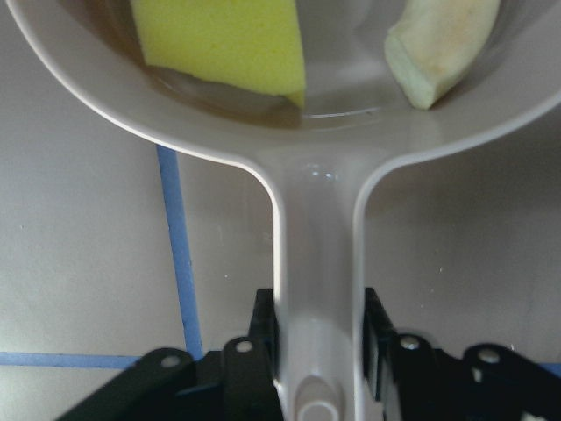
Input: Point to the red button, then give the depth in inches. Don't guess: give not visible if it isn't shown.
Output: not visible
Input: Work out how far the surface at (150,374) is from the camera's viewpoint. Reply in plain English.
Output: 3.8 in from the camera.
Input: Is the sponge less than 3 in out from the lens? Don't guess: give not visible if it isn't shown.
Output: no
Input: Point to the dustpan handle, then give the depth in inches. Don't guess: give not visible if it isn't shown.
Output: (316,263), 5.5 in
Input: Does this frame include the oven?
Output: no
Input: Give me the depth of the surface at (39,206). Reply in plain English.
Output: Approximately 8.8 in.
